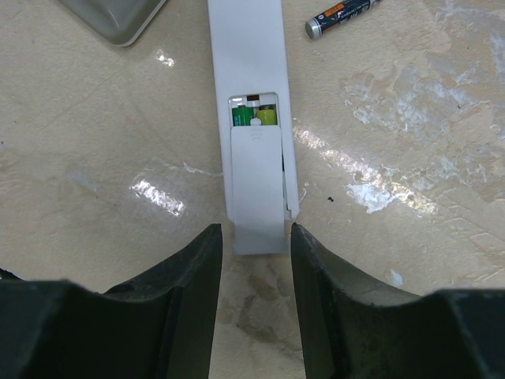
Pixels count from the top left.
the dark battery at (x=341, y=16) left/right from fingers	right 4cm
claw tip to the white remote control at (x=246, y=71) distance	8cm
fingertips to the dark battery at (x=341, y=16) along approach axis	9cm
